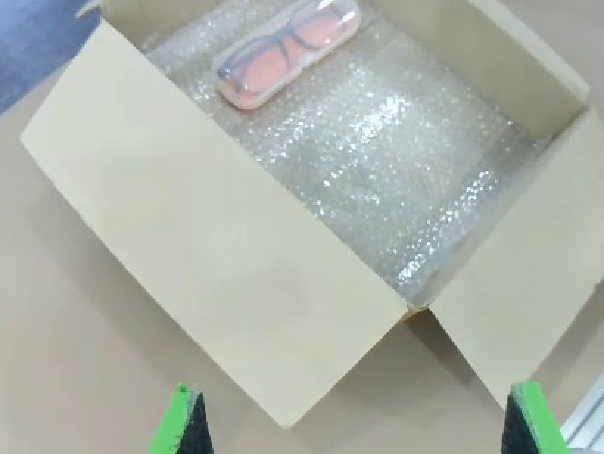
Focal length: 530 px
Question: I want to know how far point (501, 12) is from the camera.
Answer: 0.466m

Question: I want to know how far point (274, 89) is from the camera.
Answer: 0.482m

Question: I want to know how far point (114, 274) is from the camera.
Answer: 0.445m

Question: I want to know how far point (202, 264) is from the camera.
Answer: 0.384m

Question: I want to know how far point (472, 270) is from the camera.
Answer: 0.358m

Question: I want to know how far point (168, 98) is from the camera.
Answer: 0.394m

